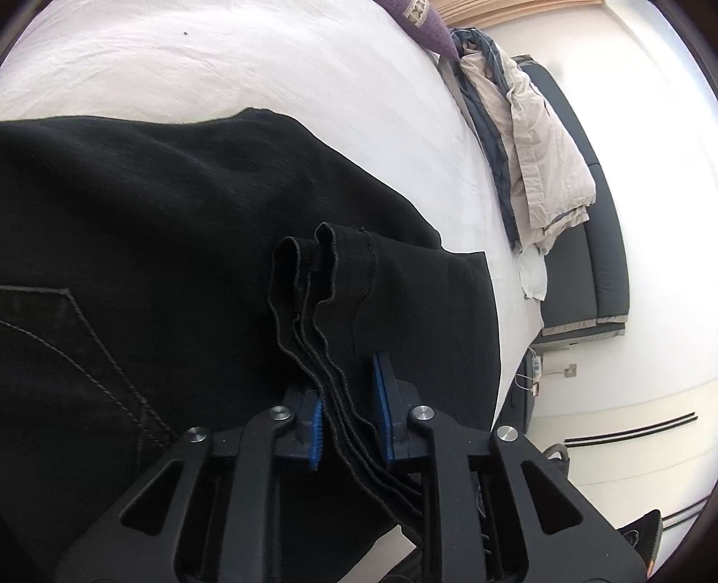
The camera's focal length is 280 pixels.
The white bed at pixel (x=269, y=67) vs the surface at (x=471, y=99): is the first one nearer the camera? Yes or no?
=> Yes
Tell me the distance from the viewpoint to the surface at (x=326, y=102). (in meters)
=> 0.165 m
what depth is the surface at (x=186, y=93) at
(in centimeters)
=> 8.2 cm
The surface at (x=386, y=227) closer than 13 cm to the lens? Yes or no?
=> No
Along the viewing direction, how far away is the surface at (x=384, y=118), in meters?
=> 0.238 m
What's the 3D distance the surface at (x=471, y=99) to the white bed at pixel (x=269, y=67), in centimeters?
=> 103.4 cm
